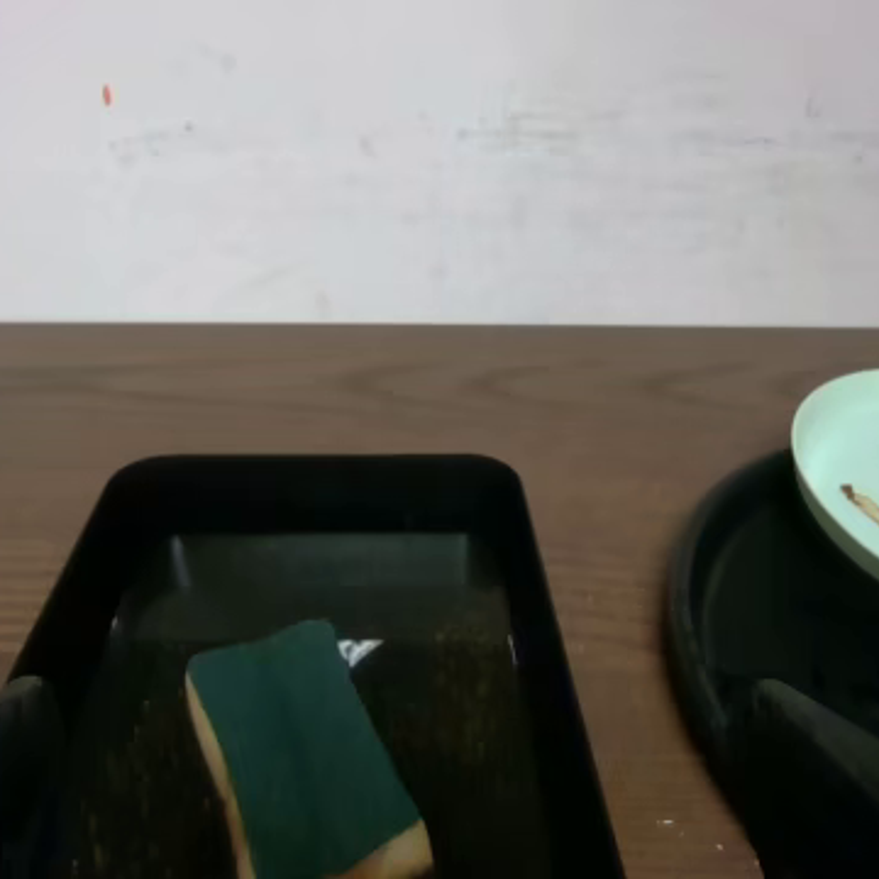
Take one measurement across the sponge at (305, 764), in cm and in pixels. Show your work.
True size ~ 5.1 cm
Opposite edges: (218, 791), (379, 743)
Size in the image = sqrt((379 - 218)**2 + (791 - 743)**2) = 168 px
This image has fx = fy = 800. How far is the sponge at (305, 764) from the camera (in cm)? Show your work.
Distance from the camera = focal length * true size / size in the image = 800 * 5.1 / 168 = 24.3 cm
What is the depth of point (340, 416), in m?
0.495
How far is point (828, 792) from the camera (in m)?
0.075
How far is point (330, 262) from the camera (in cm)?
59.3
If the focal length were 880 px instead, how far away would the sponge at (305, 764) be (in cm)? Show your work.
Distance from the camera = focal length * true size / size in the image = 880 * 5.1 / 168 = 26.7 cm
